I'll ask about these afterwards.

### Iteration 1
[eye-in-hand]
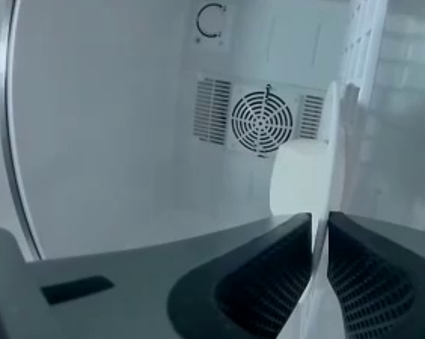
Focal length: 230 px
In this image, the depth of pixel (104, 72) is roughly 0.220 m.

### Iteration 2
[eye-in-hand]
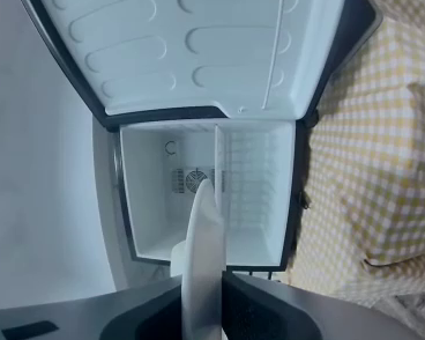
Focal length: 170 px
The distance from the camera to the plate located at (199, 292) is 0.081 m.
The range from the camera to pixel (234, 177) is 0.602 m.
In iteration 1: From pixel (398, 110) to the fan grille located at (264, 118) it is 0.175 m.
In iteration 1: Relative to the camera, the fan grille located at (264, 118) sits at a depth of 0.279 m.
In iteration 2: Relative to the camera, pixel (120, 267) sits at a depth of 1.620 m.
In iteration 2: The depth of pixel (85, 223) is 1.497 m.
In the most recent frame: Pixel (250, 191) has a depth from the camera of 0.601 m.
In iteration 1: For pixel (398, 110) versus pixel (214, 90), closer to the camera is pixel (398, 110).
